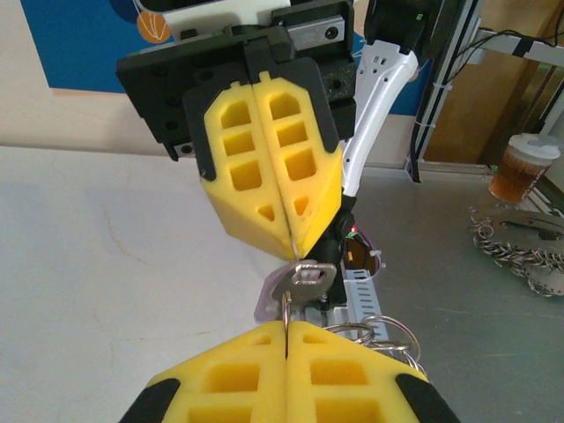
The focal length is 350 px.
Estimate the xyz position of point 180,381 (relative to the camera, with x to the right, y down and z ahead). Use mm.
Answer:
(-19, 32, 64)

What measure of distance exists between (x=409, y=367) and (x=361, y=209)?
63.0cm

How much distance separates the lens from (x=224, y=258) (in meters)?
0.55

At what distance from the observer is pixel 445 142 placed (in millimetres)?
1020

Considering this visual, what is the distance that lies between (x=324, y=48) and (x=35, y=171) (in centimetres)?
74.2

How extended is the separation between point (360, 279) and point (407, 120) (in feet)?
1.31

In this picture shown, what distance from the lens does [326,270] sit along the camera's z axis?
4.82 inches

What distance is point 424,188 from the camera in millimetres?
760

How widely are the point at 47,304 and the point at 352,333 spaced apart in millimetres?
414

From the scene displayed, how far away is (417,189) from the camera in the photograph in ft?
2.48

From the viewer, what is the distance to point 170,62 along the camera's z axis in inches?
5.21

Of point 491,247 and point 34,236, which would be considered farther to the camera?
point 491,247

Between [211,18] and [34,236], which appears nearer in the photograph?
[211,18]

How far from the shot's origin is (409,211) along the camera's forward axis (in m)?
0.69

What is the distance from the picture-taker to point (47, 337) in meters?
0.43

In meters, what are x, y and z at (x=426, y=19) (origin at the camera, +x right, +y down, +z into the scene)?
(0.163, -0.216, 0.388)

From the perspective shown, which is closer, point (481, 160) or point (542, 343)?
point (542, 343)

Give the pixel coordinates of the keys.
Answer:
(280, 296)
